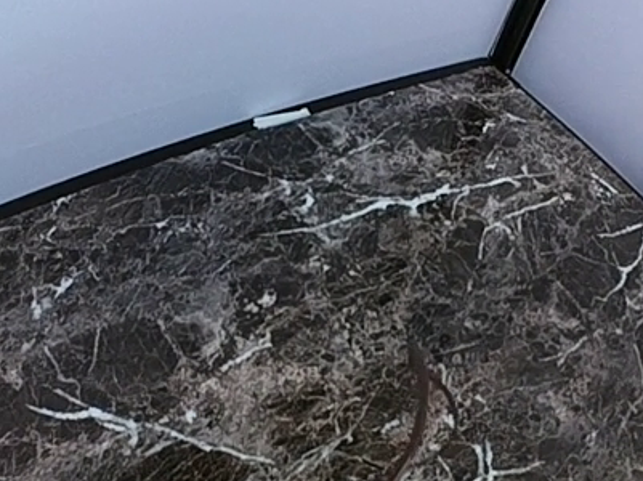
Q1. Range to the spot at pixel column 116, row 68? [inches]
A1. Around 16.6 in.

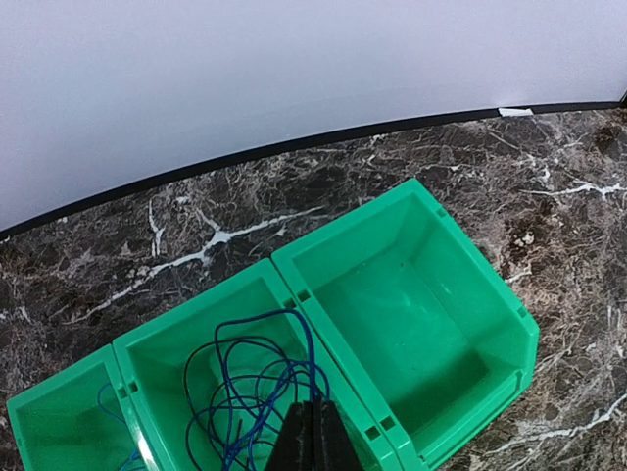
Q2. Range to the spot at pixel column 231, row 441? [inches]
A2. Around 8.8 in.

